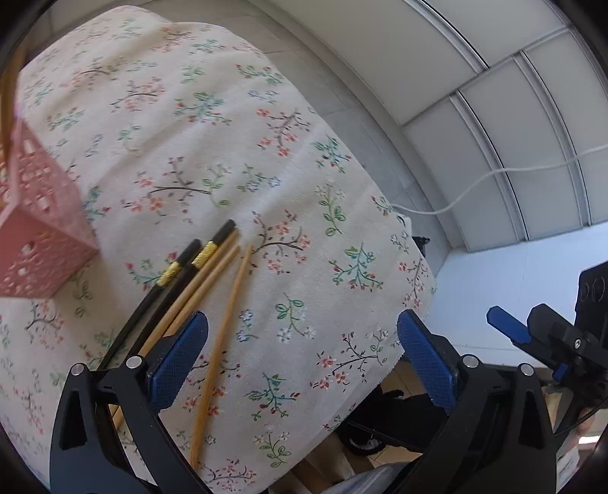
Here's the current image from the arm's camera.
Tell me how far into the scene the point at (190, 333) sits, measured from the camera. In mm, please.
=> I'd estimate 89 mm.
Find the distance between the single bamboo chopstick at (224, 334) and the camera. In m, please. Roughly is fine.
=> I'd estimate 0.15 m.
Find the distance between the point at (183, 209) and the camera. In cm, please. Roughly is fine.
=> It's roughly 15 cm from the lens.
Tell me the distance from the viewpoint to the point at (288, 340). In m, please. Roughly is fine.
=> The camera is 0.17 m from the point at (288, 340).
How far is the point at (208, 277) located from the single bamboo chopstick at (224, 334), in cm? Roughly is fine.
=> About 4 cm apart.
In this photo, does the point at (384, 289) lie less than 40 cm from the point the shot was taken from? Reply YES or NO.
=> YES.
